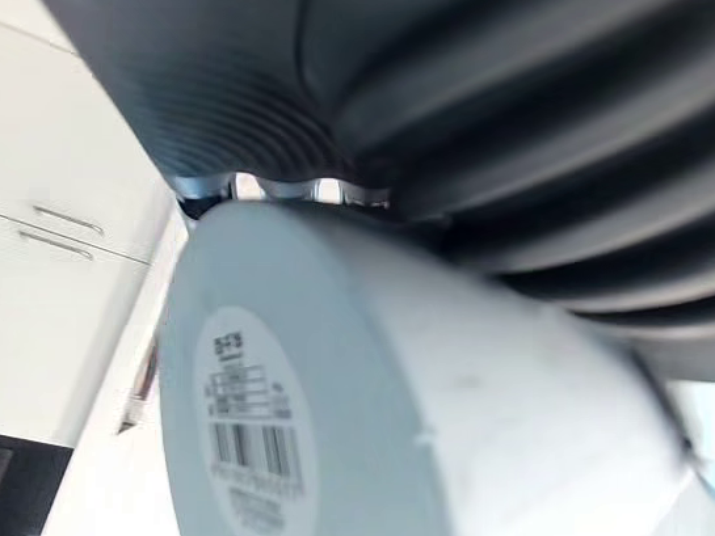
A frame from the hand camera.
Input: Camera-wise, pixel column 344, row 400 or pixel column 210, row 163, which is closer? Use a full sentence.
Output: Pixel column 344, row 400 and pixel column 210, row 163 differ in depth, and the closer of them is pixel column 344, row 400.
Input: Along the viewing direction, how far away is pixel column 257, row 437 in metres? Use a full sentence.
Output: Pixel column 257, row 437 has a depth from the camera of 0.077 m.
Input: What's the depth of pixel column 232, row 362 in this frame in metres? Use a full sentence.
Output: In this image, the depth of pixel column 232, row 362 is roughly 0.081 m.
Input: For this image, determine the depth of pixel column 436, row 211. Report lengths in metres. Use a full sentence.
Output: The camera is separated from pixel column 436, row 211 by 0.064 m.
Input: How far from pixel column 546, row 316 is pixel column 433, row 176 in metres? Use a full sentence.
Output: The vector from pixel column 433, row 176 to pixel column 546, row 316 has a length of 0.030 m.
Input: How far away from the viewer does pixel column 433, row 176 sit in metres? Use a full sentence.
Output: In camera coordinates, pixel column 433, row 176 has a depth of 0.062 m.
